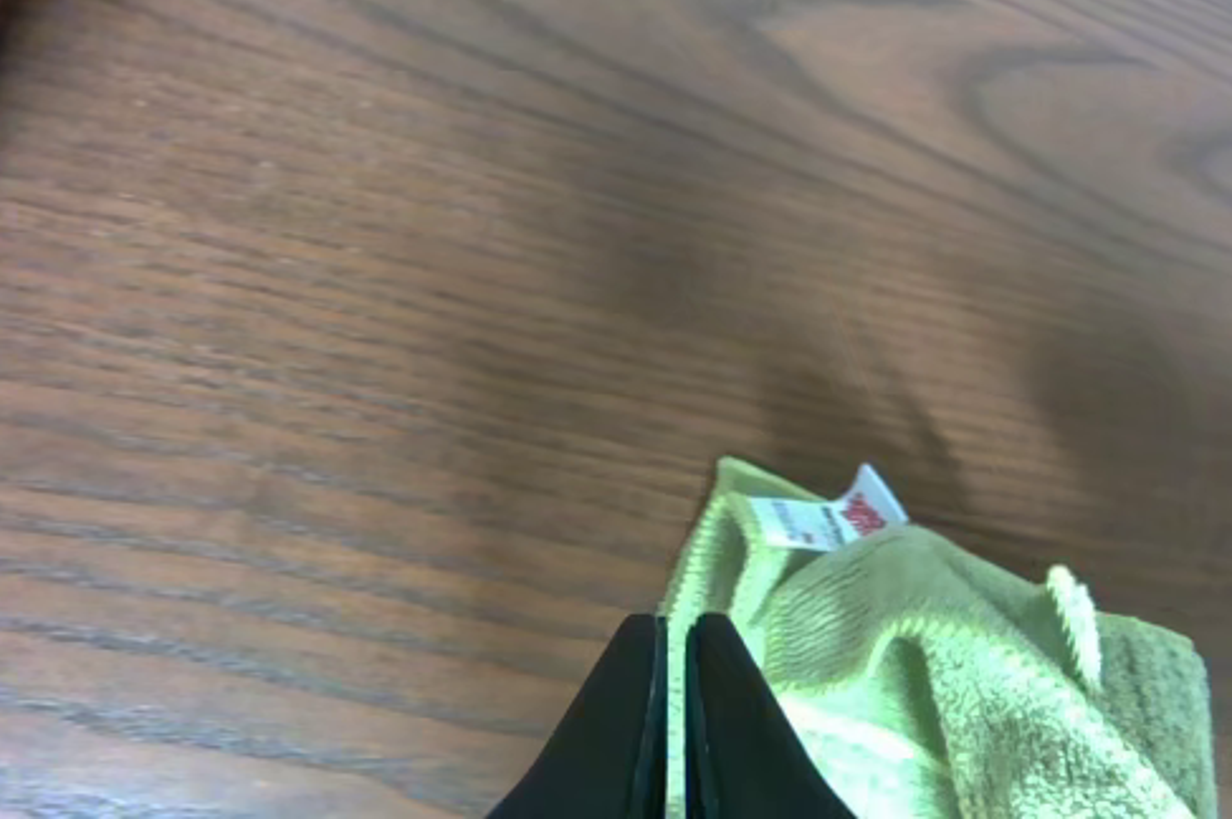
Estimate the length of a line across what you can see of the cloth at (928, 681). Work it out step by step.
Actual span ≈ 15.4 cm
Endpoints: (668, 596), (1211, 774)
Span in pixels = √((1211 - 668)² + (774 - 596)²) = 571 px
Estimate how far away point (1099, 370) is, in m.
0.285
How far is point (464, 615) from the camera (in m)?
0.199
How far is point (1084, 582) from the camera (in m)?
0.261
